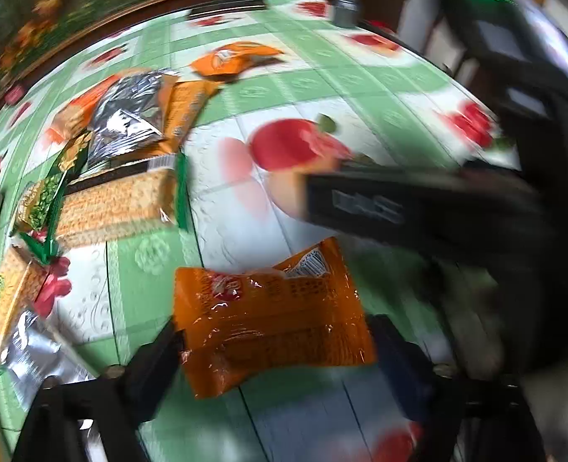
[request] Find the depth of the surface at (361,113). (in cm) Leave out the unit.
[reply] 19.3
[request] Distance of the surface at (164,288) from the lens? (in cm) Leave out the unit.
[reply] 12.3
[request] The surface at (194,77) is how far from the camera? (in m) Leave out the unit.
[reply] 0.219
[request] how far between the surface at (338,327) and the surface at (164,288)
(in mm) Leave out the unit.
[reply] 90
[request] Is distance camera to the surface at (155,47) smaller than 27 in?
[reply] yes
